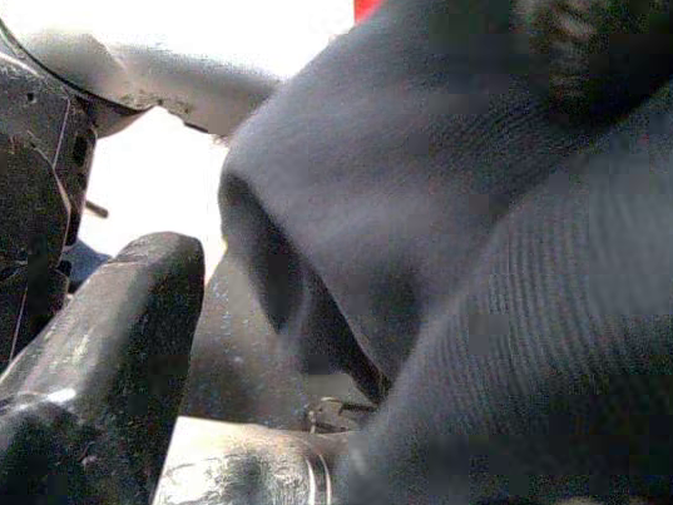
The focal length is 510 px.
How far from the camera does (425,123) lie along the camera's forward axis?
70mm

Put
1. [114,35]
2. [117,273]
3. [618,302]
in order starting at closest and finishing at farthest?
[618,302] → [117,273] → [114,35]

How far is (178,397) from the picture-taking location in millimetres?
82

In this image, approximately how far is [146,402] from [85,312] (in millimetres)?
15

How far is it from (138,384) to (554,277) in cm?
5.4

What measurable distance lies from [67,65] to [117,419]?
177 millimetres

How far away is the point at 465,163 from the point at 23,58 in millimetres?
187

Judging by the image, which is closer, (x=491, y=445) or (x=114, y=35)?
(x=491, y=445)

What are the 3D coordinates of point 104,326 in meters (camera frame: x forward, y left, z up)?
(0.066, 0.030, -0.010)

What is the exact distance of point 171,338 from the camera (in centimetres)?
7.8

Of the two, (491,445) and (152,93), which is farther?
(152,93)

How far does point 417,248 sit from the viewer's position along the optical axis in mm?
71

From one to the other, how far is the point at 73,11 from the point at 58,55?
0.70 inches

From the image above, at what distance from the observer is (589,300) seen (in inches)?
2.13

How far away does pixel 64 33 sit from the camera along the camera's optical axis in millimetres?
187

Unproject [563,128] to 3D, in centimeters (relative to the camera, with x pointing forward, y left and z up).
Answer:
(6.4, -2.9, 1.6)

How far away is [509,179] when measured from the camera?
0.213 ft

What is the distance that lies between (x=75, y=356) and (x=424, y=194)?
0.049 metres

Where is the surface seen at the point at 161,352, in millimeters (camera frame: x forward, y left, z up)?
(75, 26, -15)

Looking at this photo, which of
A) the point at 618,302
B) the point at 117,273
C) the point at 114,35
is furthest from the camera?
the point at 114,35

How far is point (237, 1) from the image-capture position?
0.606 ft

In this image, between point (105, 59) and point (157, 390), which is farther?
point (105, 59)

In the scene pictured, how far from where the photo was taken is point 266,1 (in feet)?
0.610
